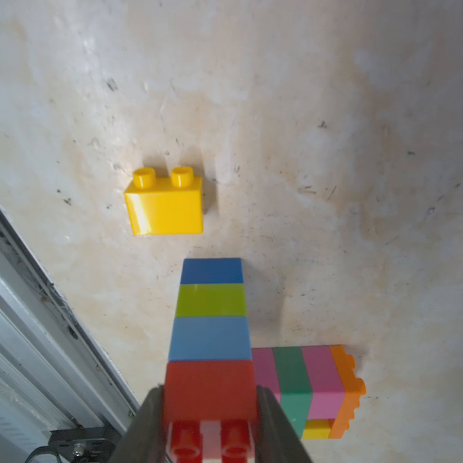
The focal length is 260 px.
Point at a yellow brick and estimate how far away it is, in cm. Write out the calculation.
Location: (164, 201)
Opposite edges: (126, 201), (201, 200)
Size in pixels = sqrt((201 - 126)^2 + (201 - 200)^2) = 75 px
True size: about 3.2 cm
Depth = focal length * true size / size in pixels = 260 * 3.2 / 75 = 11.1 cm
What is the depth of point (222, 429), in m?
0.080
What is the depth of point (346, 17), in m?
0.085
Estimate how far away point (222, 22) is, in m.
0.087
